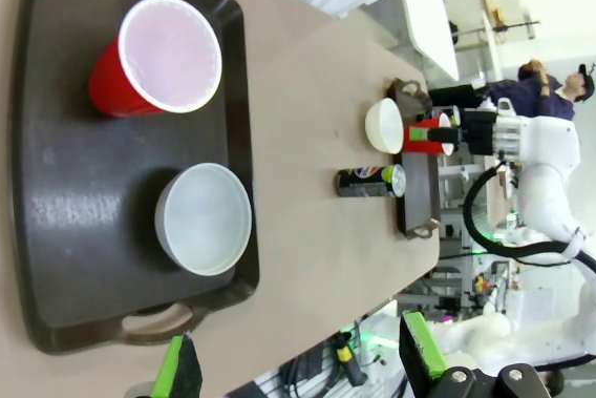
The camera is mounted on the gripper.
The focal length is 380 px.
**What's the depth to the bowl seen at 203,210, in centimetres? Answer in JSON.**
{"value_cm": 43.2}

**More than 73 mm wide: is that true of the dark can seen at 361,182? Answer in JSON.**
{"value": false}

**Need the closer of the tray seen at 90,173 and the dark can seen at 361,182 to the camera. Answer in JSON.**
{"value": "tray"}

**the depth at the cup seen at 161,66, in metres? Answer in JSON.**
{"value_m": 0.352}

